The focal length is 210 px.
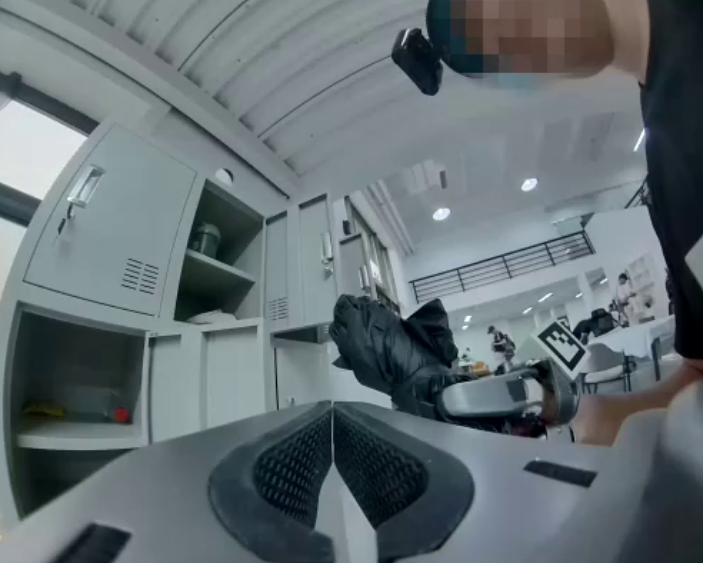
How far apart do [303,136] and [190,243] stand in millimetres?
1377

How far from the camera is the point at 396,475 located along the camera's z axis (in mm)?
60

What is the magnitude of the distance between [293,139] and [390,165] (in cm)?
79.6

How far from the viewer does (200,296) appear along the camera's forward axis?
0.714 m

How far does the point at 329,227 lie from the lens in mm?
619

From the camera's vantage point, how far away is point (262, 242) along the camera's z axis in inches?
27.06

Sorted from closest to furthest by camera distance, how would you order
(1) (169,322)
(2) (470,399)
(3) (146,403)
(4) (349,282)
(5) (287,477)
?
(5) (287,477)
(2) (470,399)
(3) (146,403)
(1) (169,322)
(4) (349,282)

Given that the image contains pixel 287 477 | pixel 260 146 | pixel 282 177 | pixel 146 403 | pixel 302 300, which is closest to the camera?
pixel 287 477

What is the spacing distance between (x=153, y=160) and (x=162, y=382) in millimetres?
513

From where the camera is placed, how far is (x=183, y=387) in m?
0.256

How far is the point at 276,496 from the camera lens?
0.171 feet

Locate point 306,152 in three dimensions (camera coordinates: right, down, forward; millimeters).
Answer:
(-351, -1072, 1632)

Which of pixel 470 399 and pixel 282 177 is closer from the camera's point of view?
pixel 470 399

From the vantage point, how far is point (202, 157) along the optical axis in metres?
1.084

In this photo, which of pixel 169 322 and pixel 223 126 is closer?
pixel 169 322

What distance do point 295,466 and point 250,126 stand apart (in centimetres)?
187.6

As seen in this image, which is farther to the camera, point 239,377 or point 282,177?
point 282,177

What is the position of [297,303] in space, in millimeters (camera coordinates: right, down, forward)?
(-142, 58, 558)

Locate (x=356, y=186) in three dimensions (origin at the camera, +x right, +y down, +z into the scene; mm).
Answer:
(48, -779, 1714)

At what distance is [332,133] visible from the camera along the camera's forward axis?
4.986ft

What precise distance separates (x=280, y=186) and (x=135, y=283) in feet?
5.310

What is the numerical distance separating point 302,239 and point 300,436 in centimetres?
61.5

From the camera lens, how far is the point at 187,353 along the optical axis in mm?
276
